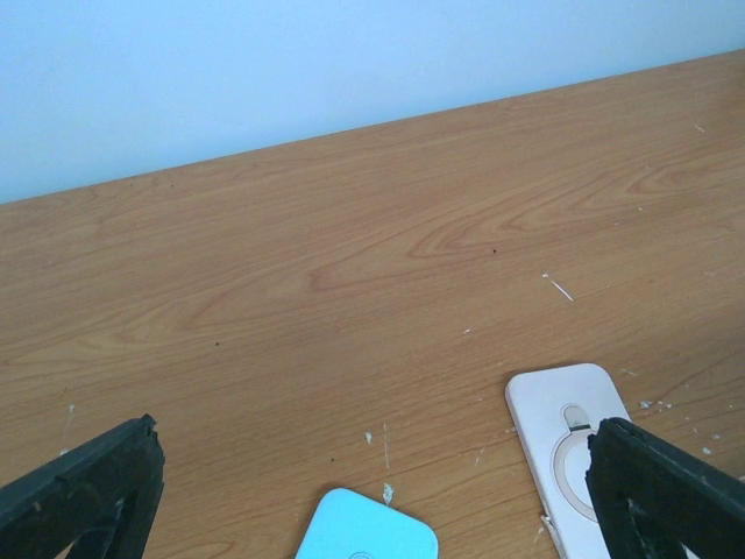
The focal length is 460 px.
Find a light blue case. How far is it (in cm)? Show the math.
Position in the image: (353, 526)
Opposite edges: (310, 524), (425, 524)
Span in pixels = 425 - 310 = 115 px
Real span ≈ 6.8 cm
Distance from the camera = focal length * real span / span in pixels = 460 * 6.8 / 115 = 27.2 cm
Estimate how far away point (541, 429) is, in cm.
30.0
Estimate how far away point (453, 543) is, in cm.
27.0
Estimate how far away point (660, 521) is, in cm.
7.2
